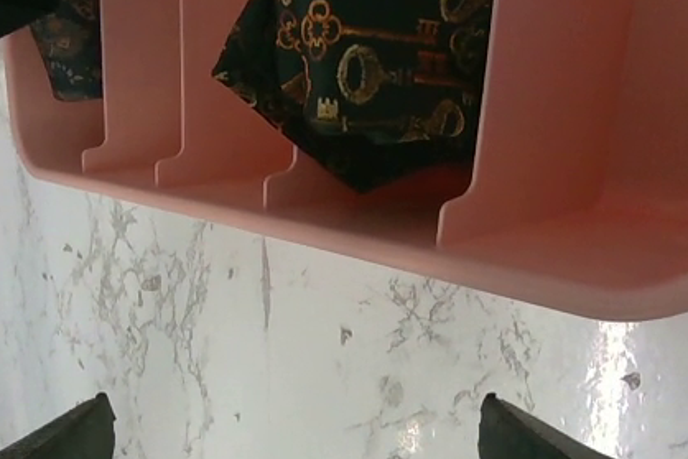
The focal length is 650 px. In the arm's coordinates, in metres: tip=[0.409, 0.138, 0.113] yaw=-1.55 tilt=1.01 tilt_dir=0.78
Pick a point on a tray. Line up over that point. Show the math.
Tray: pixel (570, 160)
Spot straight below the gripper: (519, 345)
Gap right in the picture ≈ 0.028 m
Gap up in the picture ≈ 0.058 m
Picture right, in the arm's axes = (cos(yaw), sin(yaw)) = (cos(-1.55), sin(-1.55)) = (0.021, -1.000)
Picture up, in the arm's axes = (-sin(yaw), cos(yaw)) = (1.000, 0.021)
Move = gap right × picture right + gap up × picture up = 0.028 × (0.021, -1.000) + 0.058 × (1.000, 0.021) = (0.059, -0.027) m
Target = tip + move = (0.409, 0.138) + (0.059, -0.027) = (0.468, 0.111) m
Length of the move = √(0.059² + (-0.027)²) = 0.065 m
Lined up before the move (within 0.02 m)? 0.065 ≥ 0.02, so no
